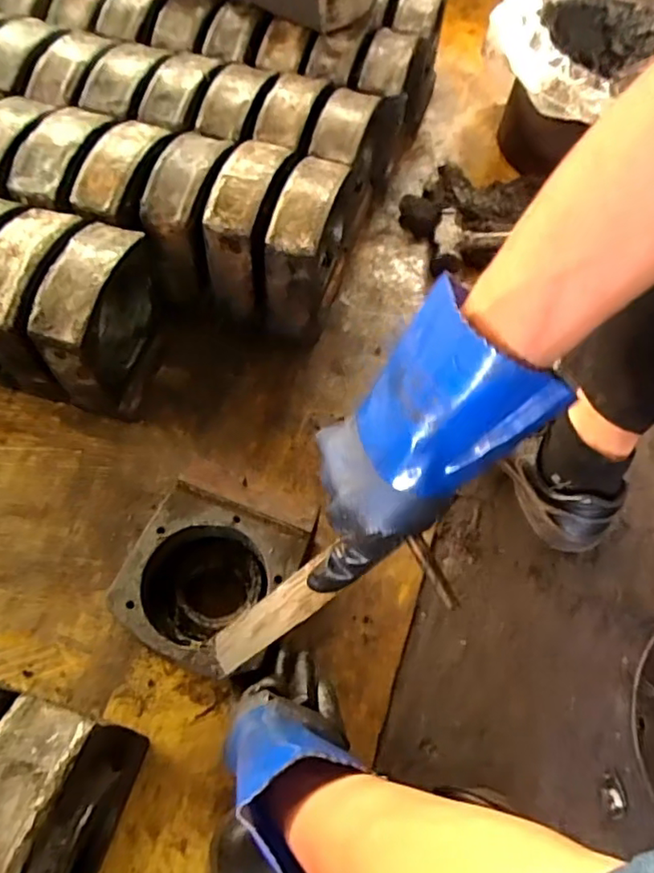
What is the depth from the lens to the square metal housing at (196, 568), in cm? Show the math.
Edges: (248, 506), (156, 653)
Actual span across the view ≈ 17.5 cm
Span in the image = sqrt((248 - 156)^2 + (653 - 506)^2) = 173 px
Focal length ≈ 590 px
Depth = focal length * actual span / span in the image = 590 * 17.5 / 173 = 59.7 cm
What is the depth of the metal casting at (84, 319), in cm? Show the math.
Edges: (96, 222), (96, 412)
Actual span across the view ≈ 22.2 cm
Span in the image = 412 - 222 = 190 px
Depth = focal length * actual span / span in the image = 590 * 22.2 / 190 = 68.9 cm
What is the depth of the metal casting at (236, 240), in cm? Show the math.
Edges: (259, 140), (221, 304)
Actual span across the view ≈ 21.7 cm
Span in the image = sqrt((259 - 221)^2 + (304 - 140)^2) = 168 px
Depth = focal length * actual span / span in the image = 590 * 21.7 / 168 = 76.2 cm
